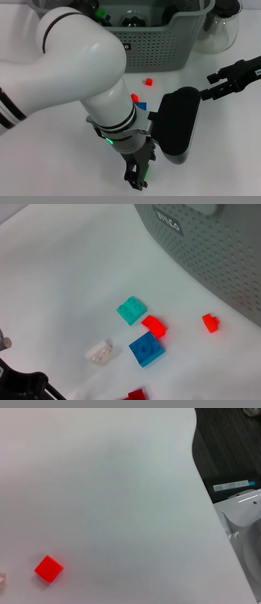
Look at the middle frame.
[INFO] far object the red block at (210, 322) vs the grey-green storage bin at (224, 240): the red block
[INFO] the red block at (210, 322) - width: 1.6 cm
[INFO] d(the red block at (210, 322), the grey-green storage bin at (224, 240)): 11.9 cm
